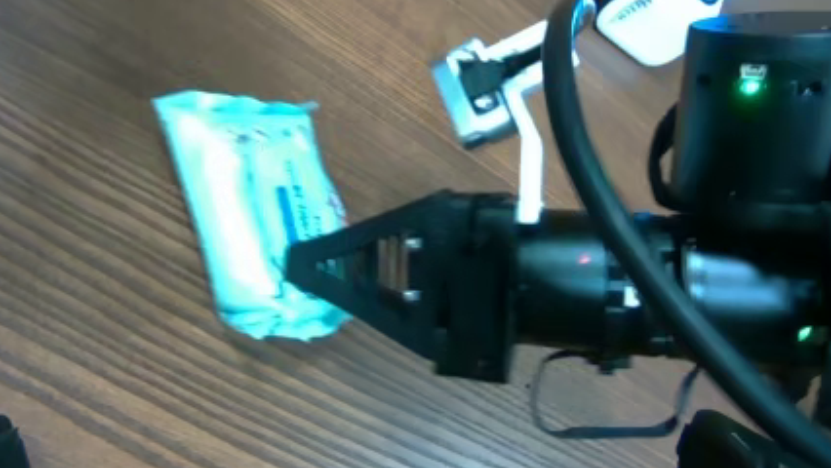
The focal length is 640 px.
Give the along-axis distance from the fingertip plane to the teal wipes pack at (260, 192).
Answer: 19.1 cm more.
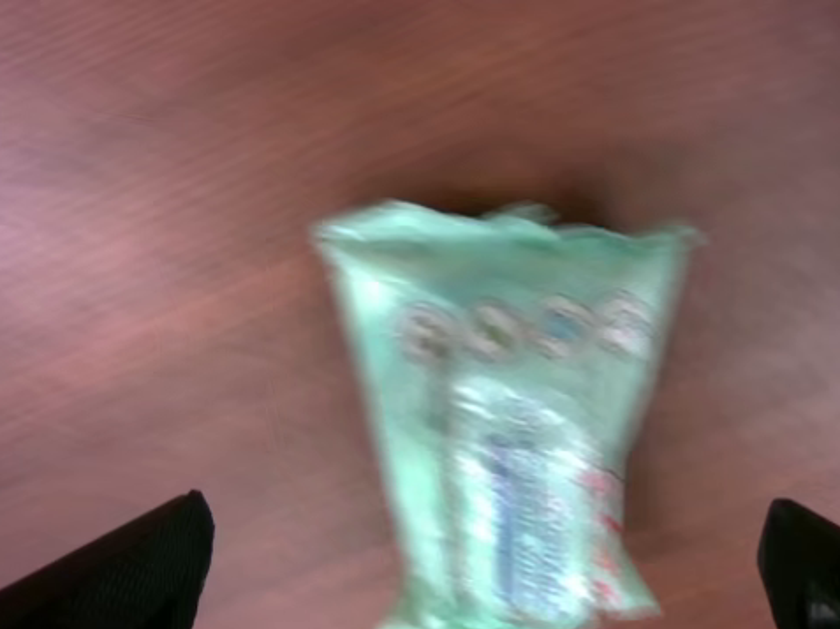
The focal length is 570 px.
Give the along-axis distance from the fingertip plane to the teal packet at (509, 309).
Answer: 4.3 cm more.
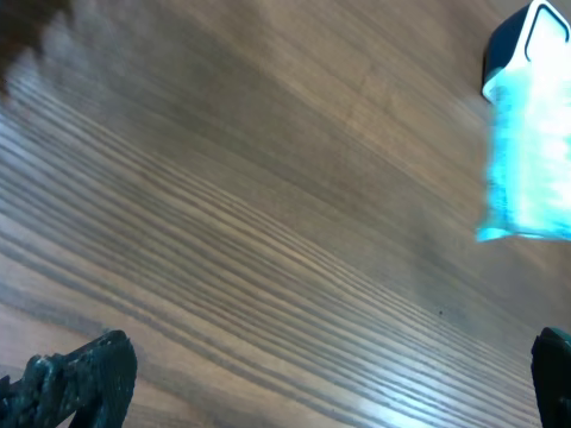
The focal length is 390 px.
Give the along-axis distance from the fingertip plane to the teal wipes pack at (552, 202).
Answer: 12.0 cm more.
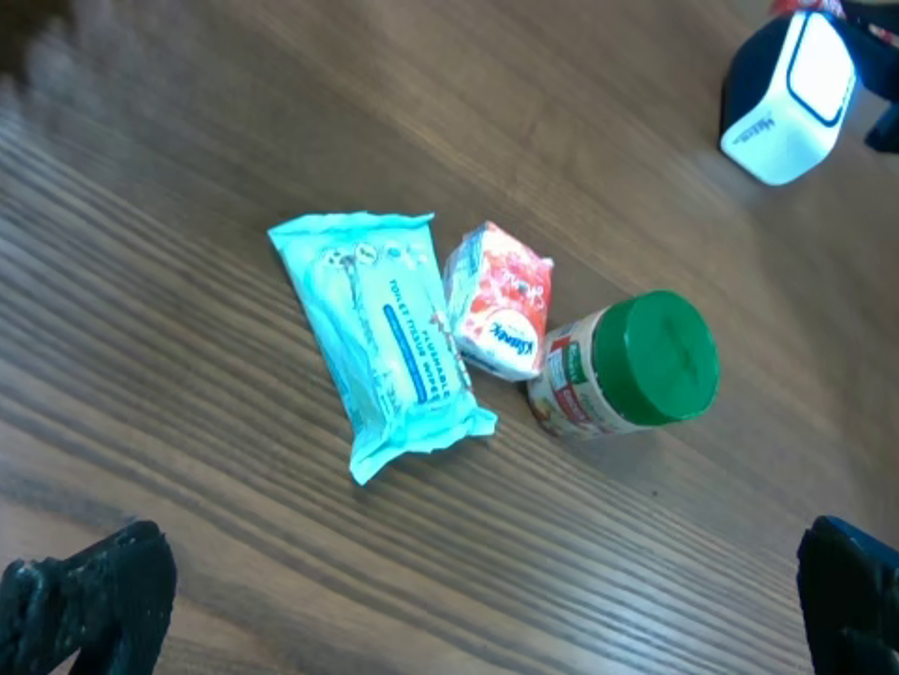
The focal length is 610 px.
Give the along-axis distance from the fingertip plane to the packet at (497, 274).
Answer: 23.0 cm more.
